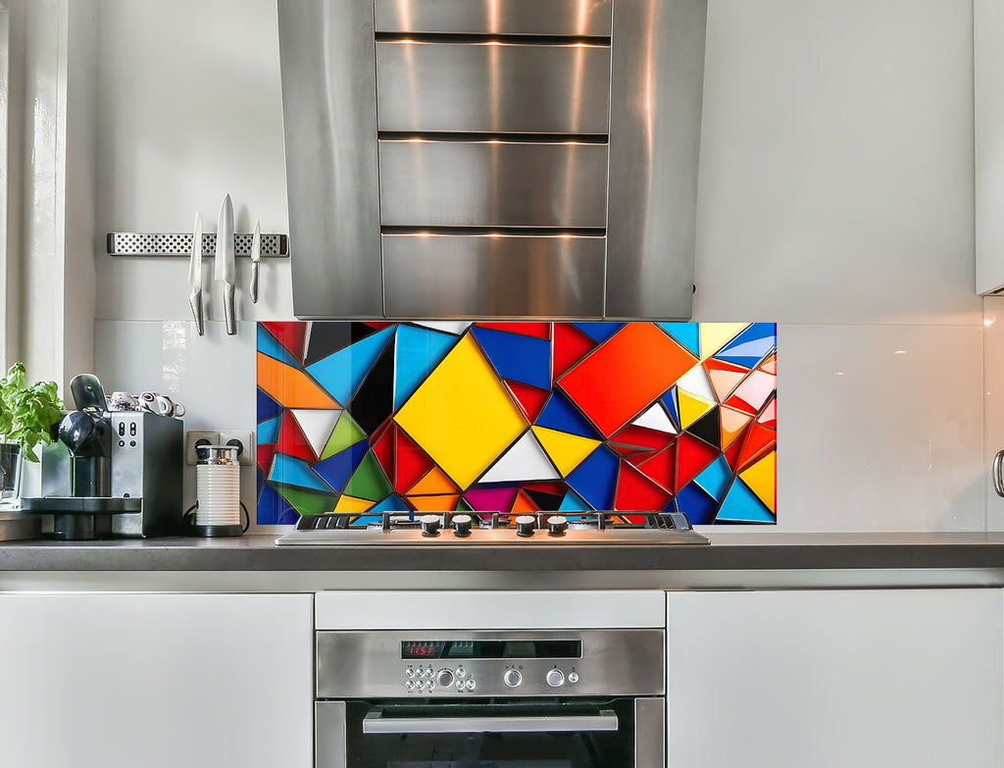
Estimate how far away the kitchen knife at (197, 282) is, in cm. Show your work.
Edge pixels: (197, 214), (200, 336)
True span across the line of sight ≈ 29.9 cm
Span in the image = √((200 − 197)² + (336 − 214)²) = 122 px
Focal length ≈ 810 px
Depth = focal length × true span ÷ span in the image = 810 × 29.9 ÷ 122 = 198.5 cm
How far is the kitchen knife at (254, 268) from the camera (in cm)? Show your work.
Edge pixels: (257, 222), (253, 303)
True span across the line of sight ≈ 20.1 cm
Span in the image = √((257 − 253)² + (303 − 222)²) = 81 px
Depth = focal length × true span ÷ span in the image = 810 × 20.1 ÷ 81 = 201.0 cm
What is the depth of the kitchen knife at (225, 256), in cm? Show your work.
Edge pixels: (225, 194), (228, 335)
True span across the line of sight ≈ 34.4 cm
Span in the image = √((228 − 225)² + (335 − 194)²) = 141 px
Depth = focal length × true span ÷ span in the image = 810 × 34.4 ÷ 141 = 197.6 cm
